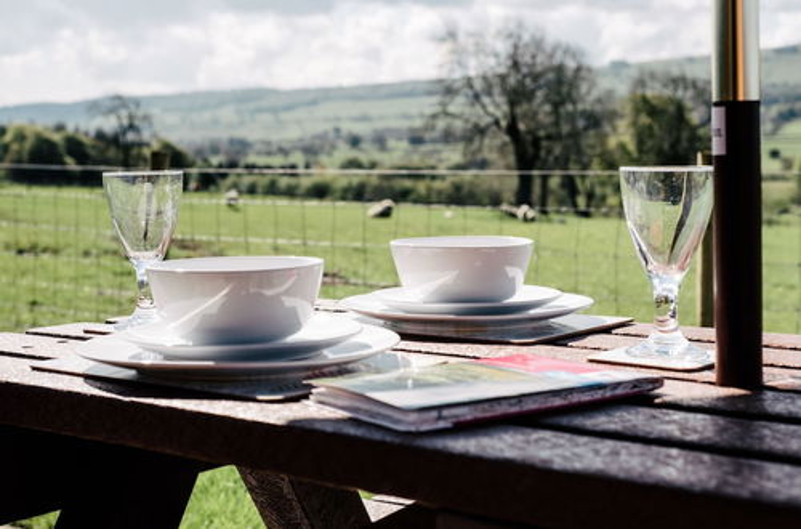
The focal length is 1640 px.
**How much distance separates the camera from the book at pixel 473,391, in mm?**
1244 millimeters

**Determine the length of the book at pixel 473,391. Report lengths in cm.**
26.7 centimeters

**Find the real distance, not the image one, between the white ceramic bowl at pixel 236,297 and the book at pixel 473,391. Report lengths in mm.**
246 millimeters

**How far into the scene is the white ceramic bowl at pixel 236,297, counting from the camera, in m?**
1.381 meters

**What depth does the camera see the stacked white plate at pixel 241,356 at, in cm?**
139.2 centimeters

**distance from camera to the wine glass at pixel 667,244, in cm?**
144.9 centimeters

